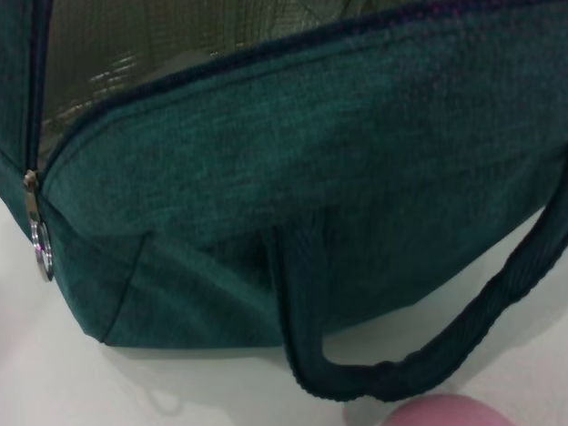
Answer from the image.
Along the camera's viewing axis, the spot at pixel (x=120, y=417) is 23.1 centimeters out.
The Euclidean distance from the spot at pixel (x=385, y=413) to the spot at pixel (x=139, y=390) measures 10.4 centimeters.
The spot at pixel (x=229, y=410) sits 23.0 centimeters from the camera.
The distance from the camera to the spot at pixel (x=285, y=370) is 24.2 centimeters.
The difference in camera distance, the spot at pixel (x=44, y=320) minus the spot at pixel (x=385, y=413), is 4.8 centimeters.
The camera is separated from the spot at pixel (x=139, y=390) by 23.9 centimeters.
